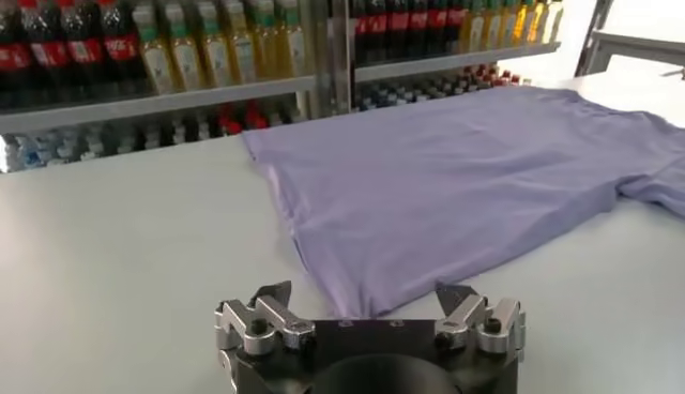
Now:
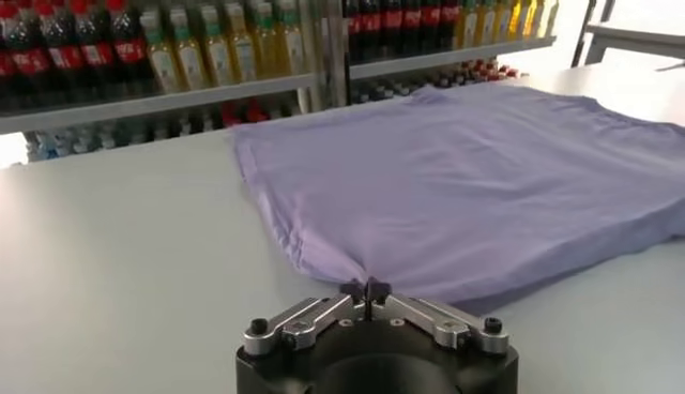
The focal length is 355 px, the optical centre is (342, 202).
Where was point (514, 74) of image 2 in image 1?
[517, 80]
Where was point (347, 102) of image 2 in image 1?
[351, 105]
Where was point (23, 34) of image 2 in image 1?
[1, 28]
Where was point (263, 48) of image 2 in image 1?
[264, 48]
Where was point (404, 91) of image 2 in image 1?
[407, 95]
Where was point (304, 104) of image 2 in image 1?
[303, 107]
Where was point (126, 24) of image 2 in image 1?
[117, 19]
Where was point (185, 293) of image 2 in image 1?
[204, 342]
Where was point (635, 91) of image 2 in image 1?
[664, 100]
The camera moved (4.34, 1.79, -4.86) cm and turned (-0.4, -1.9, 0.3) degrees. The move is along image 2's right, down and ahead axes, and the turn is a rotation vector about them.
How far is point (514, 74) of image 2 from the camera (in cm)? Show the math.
Match in image 1: (517, 80)
Lens distortion: small
With the camera's turn undone = (517, 80) rotated by (0.4, 1.9, -0.3) degrees = (532, 74)
Disparity in x = 532 - 514 = 18 px
Pixels from centre = 532 - 342 = 190 px
Depth = (focal length · move right - pixels from centre · move ahead) / disparity = (355 · 4.34 - 190 · (-4.86)) / 18 = (1540.7 - (-923.4)) / 18 = 2464.1 / 18 = 136.9 cm
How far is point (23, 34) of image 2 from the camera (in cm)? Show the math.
Match in image 1: (1, 28)
Lens distortion: small
With the camera's turn undone = (1, 28) rotated by (0.4, 1.9, -0.3) degrees = (21, 32)
Disparity in x = 21 - 23 = -2 px, too small to triangulate
Depth ≈ 81.1 cm
